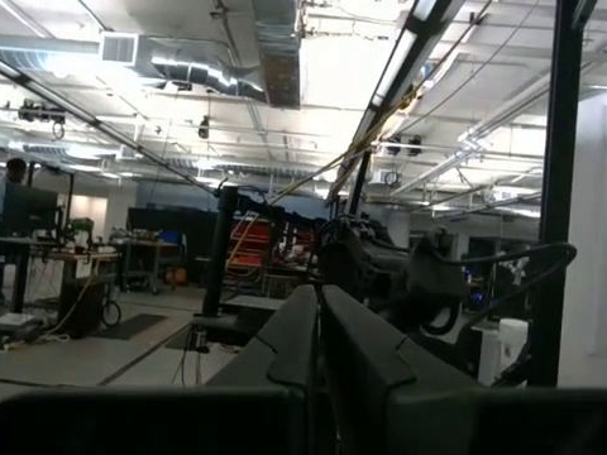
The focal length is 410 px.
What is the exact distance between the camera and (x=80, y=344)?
3.688 metres

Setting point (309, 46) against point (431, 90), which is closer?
point (309, 46)

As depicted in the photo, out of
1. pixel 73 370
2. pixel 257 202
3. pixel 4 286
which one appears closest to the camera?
pixel 257 202

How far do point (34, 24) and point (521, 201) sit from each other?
563.9cm

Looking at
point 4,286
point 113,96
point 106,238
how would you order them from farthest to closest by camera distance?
point 106,238
point 113,96
point 4,286

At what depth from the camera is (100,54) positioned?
3.474m

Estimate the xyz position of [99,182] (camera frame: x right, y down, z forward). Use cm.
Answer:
(-282.7, -62.1, 550.8)

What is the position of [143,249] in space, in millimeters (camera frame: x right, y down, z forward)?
(-2219, 307, 5554)

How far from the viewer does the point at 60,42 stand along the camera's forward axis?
3.438 metres

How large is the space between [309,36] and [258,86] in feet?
3.012

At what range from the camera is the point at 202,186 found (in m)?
5.739

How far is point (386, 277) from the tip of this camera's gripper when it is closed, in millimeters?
379

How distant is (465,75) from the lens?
12.327 ft

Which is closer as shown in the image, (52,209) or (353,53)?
(353,53)

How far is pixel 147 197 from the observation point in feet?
18.477

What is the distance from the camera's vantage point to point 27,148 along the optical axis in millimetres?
5279

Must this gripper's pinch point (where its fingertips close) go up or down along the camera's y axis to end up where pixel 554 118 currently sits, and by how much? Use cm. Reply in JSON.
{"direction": "up", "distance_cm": 21.0}

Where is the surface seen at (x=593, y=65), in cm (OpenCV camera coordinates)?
(219.3, -123.1, 320.4)

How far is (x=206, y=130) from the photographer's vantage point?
5315 millimetres

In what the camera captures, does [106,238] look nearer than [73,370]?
No

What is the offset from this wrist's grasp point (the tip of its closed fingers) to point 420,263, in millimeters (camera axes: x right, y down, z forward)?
(112, 16, 308)

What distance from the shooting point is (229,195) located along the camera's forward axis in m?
1.212

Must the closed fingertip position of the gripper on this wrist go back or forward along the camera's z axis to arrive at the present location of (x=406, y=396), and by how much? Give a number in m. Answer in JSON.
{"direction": "back", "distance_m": 0.055}

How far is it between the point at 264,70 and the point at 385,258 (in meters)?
3.358

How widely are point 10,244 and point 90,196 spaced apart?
1.944 m

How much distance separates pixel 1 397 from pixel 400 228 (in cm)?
449.8

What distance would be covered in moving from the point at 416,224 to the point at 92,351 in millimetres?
4041
